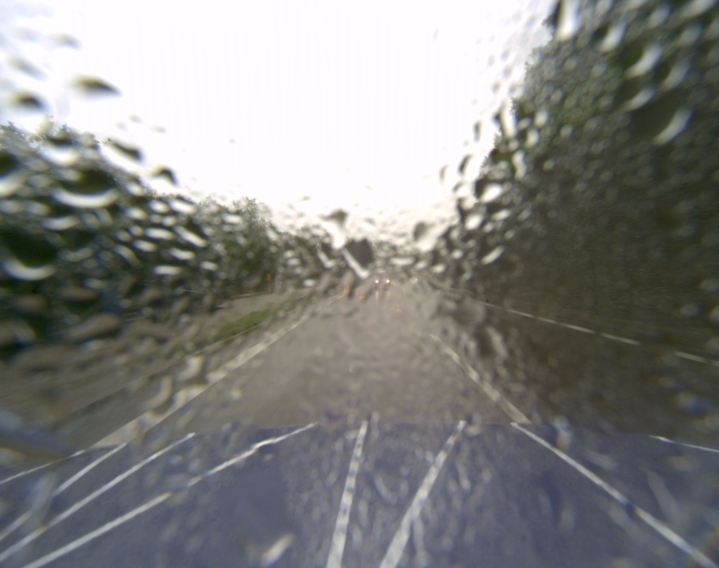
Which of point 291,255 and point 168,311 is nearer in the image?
point 168,311

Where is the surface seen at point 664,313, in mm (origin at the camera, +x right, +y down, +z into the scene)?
(7379, 705, 6869)

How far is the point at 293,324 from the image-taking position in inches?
391

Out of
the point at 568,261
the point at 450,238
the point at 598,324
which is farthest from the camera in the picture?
the point at 450,238

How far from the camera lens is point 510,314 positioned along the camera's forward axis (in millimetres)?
10922

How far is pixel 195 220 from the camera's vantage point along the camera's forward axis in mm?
26505

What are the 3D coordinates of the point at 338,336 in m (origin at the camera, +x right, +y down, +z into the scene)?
(-0.55, 1.42, 7.90)

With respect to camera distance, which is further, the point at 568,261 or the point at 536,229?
the point at 536,229

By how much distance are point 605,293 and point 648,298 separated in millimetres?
1499

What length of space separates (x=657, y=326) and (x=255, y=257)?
119ft

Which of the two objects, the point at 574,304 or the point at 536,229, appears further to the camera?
the point at 536,229

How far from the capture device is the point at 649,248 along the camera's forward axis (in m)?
7.68

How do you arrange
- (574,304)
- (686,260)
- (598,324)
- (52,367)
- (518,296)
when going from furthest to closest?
(518,296)
(574,304)
(598,324)
(686,260)
(52,367)

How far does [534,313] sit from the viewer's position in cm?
1100

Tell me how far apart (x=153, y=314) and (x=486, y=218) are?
74.3 ft

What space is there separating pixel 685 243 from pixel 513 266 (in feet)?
28.8

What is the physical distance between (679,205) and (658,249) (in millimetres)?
1179

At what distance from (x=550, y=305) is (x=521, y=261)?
401 cm

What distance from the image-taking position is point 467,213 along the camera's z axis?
31577 millimetres

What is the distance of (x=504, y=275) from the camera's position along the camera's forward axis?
1644 centimetres

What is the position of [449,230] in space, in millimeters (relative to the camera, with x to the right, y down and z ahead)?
(14000, -8319, 44524)

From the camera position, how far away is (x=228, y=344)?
681 cm

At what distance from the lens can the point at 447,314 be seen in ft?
37.0
